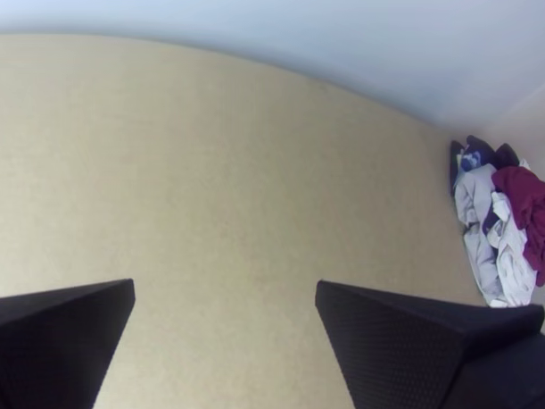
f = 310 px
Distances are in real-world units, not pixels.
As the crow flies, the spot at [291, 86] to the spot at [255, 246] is 26.8 cm.
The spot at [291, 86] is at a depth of 44.6 cm.
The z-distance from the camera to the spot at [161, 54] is 34.6 cm.
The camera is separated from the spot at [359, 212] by 40.3 cm.
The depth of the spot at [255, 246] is 30.2 cm.
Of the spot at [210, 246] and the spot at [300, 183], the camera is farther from the spot at [300, 183].
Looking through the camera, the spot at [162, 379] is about 20.7 cm away.
